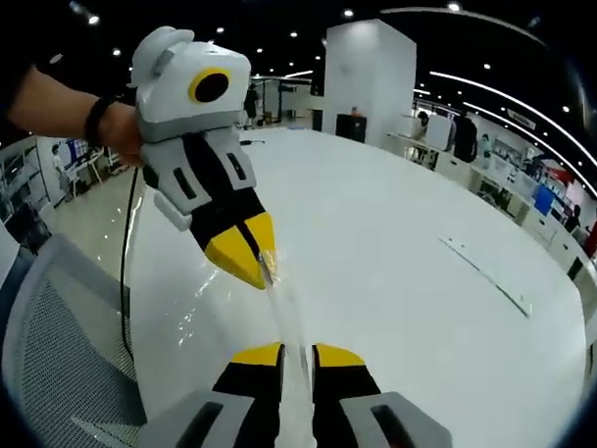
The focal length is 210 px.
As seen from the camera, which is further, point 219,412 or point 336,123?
point 336,123

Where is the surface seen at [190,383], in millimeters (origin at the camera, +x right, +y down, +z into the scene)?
(-111, 160, 143)

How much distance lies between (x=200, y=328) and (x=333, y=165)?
0.67 metres

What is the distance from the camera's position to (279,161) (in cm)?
74.0

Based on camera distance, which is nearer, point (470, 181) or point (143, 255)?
point (143, 255)

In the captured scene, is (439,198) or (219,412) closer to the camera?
(219,412)

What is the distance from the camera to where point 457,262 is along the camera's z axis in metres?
0.31

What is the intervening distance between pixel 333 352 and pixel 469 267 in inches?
15.21

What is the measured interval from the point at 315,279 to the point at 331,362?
0.20m

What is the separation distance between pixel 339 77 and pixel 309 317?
306.2 centimetres

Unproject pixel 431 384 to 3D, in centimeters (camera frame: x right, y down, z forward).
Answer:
(15.0, 17.3, 14.0)

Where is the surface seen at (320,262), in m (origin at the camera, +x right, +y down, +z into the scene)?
(0.033, 0.058, 0.309)

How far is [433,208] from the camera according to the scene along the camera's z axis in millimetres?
497

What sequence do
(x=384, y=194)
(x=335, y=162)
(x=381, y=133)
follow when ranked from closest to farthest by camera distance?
(x=384, y=194)
(x=335, y=162)
(x=381, y=133)

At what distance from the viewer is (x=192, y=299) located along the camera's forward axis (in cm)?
23.6

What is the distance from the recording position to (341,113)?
2.52 m

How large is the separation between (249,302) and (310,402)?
0.14 meters

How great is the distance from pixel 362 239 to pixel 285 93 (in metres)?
6.39

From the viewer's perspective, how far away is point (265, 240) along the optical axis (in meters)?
0.14

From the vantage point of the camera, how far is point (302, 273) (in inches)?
11.36

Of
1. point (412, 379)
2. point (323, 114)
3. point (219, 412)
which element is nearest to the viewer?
point (219, 412)

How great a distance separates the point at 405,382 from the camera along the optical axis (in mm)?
150

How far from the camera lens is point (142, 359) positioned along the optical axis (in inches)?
5.92
